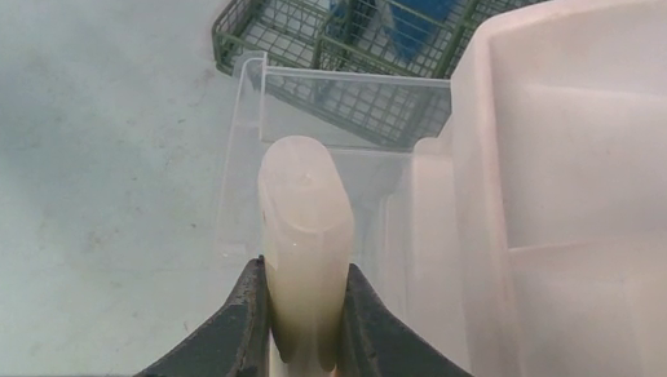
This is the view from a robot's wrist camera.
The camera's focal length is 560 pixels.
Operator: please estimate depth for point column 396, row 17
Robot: 44.8 centimetres.
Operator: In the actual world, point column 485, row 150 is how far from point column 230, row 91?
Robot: 31.1 centimetres.
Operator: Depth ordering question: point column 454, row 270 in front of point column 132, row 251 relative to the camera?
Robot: Yep.
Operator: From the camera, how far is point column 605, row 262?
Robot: 18.4 centimetres.
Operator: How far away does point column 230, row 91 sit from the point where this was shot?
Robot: 47.3 centimetres.
